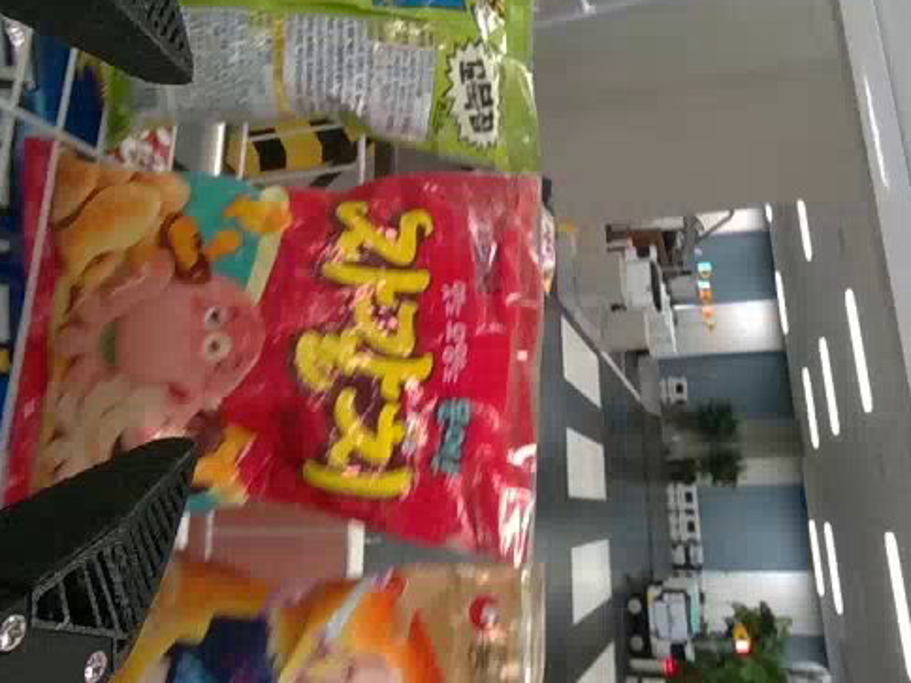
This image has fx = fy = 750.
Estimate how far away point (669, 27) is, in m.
1.677
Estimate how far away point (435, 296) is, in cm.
31.5
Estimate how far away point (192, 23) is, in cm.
34.8
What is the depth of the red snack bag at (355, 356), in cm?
31.5
